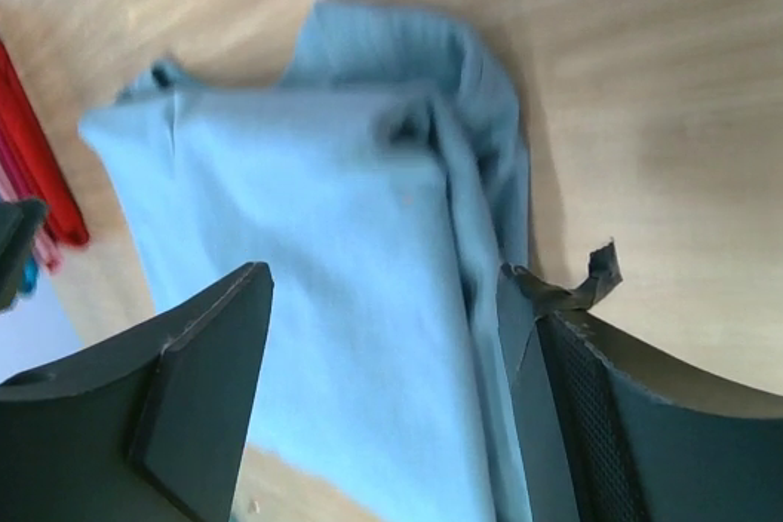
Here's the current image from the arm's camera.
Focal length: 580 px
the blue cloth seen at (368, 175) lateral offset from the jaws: Left: 5 millimetres
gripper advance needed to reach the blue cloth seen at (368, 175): 43 millimetres
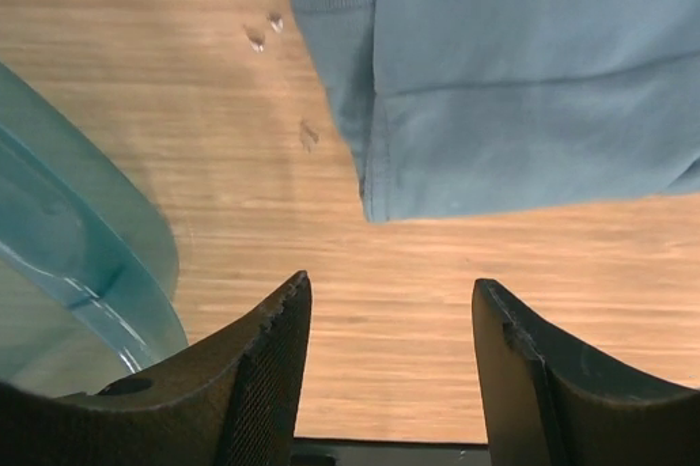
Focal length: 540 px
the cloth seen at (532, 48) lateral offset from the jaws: Right: 47 millimetres
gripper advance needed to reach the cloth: 79 millimetres
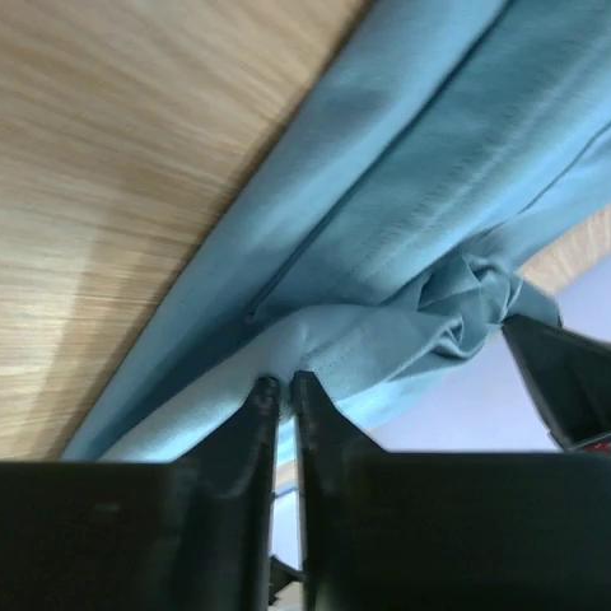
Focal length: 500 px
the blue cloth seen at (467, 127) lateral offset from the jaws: Right: 49 millimetres
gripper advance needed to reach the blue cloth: 42 millimetres
